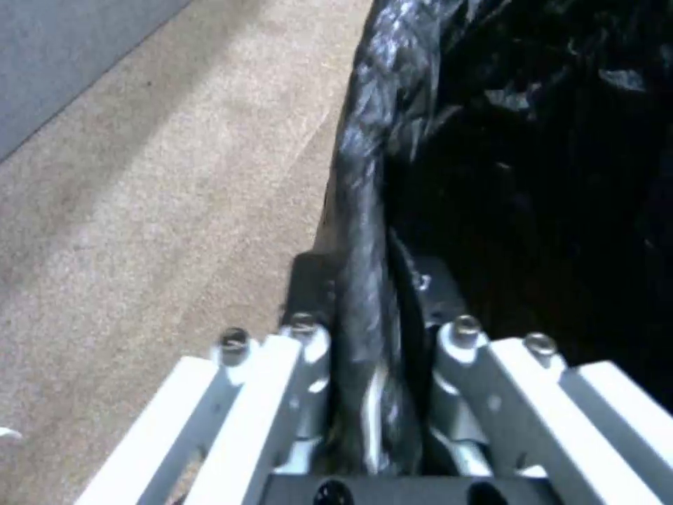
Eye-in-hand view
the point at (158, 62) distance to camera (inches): 15.6
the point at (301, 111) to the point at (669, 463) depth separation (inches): 13.9
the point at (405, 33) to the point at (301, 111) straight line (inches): 12.1
